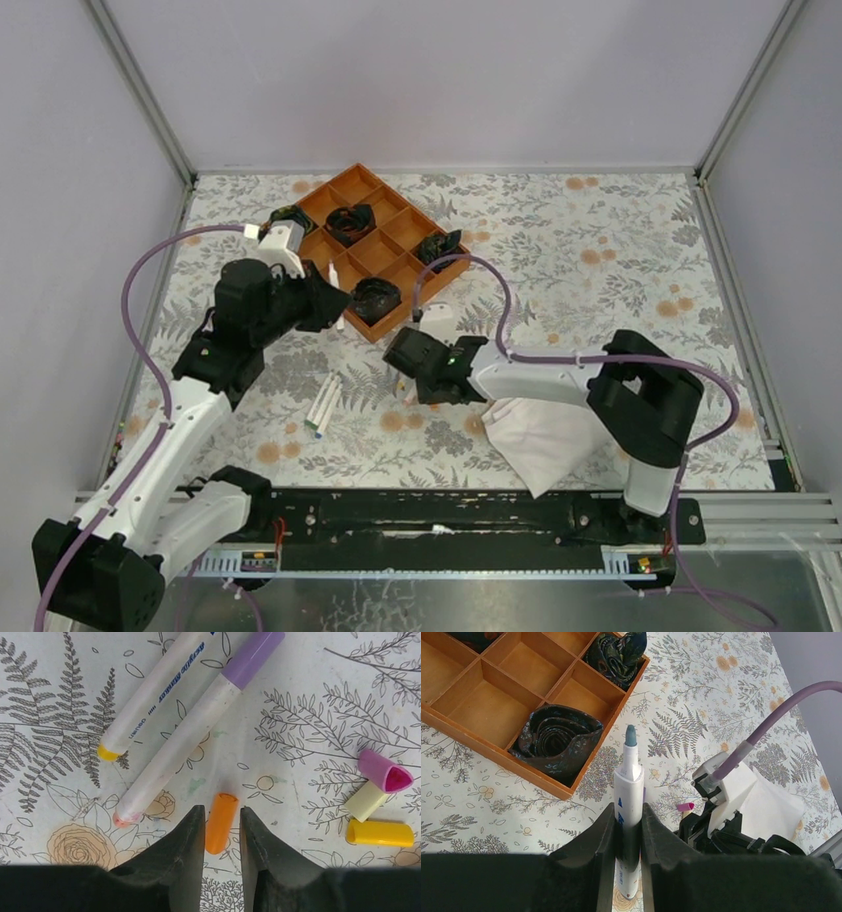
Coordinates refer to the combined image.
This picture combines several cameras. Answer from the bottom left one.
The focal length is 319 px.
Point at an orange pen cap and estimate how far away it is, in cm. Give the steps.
Pixel: (220, 823)
Edge pixels: (209, 853), (229, 793)
Apparent size = √((229 − 209)² + (853 − 793)²) = 63 px
Physical size ≈ 3.1 cm
Distance from the camera = focal length × physical size / apparent size = 319 × 3.1 / 63 = 15.7 cm
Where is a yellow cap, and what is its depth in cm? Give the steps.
Pixel: (380, 833)
Edge pixels: (347, 830), (414, 834)
Apparent size = √((414 − 347)² + (834 − 830)²) = 67 px
Physical size ≈ 3.3 cm
Distance from the camera = focal length × physical size / apparent size = 319 × 3.3 / 67 = 15.7 cm
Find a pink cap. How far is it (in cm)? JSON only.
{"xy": [385, 772], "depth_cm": 12.9}
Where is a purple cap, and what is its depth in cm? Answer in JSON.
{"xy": [254, 651], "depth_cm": 13.6}
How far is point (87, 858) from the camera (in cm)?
18.2
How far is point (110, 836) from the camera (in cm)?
17.6
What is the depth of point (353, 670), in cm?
14.5
